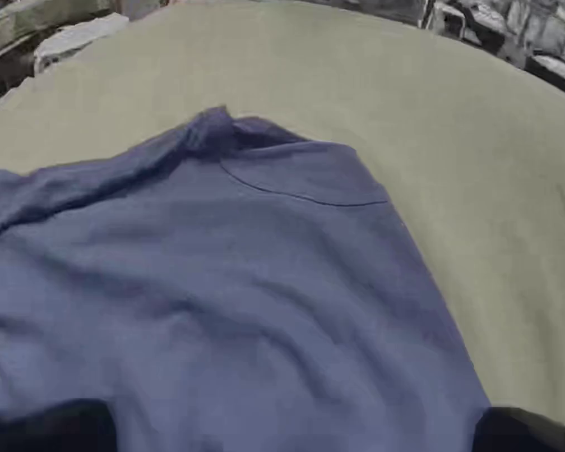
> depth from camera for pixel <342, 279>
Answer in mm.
180 mm
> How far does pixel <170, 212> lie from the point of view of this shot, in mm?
203 mm
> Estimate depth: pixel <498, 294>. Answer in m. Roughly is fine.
0.19 m
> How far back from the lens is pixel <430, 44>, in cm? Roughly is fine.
59 cm
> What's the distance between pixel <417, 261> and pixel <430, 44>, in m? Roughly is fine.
0.63 m
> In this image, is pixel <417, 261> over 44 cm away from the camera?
no
